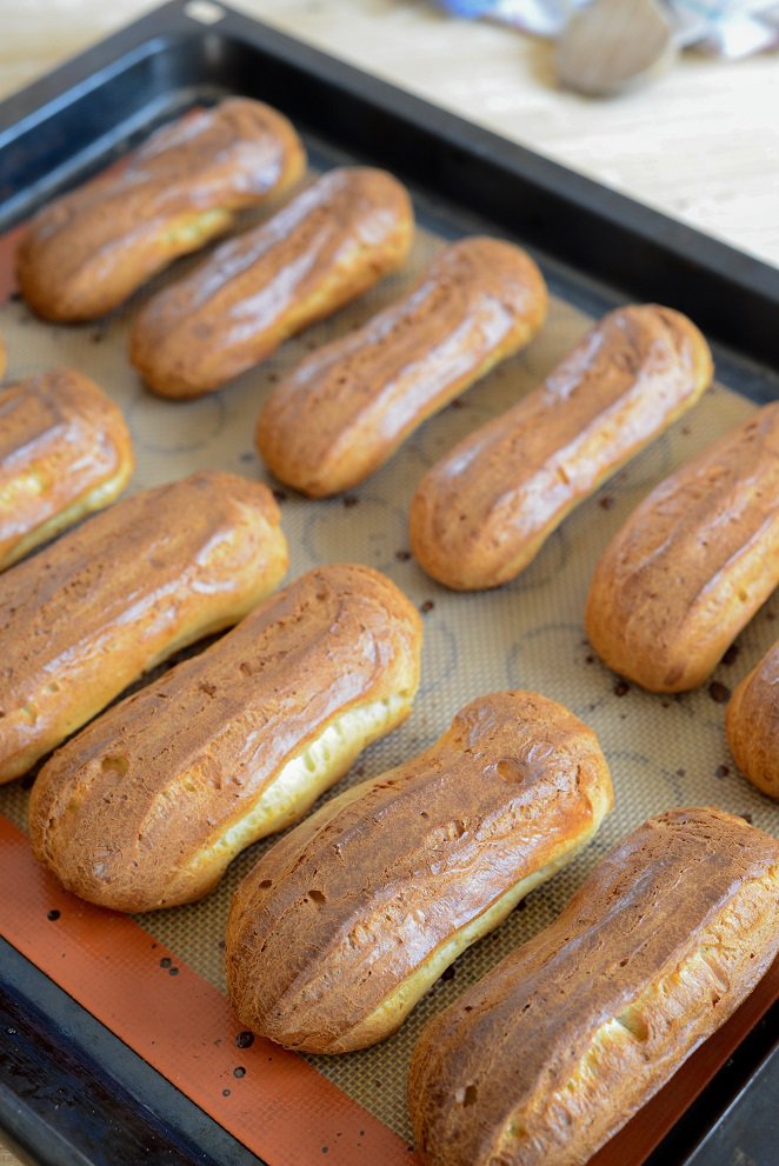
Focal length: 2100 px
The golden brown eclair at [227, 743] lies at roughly 0.527 m from the camera.
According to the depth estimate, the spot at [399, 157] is 0.698 m from the camera.
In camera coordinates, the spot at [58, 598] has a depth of 0.558 m.
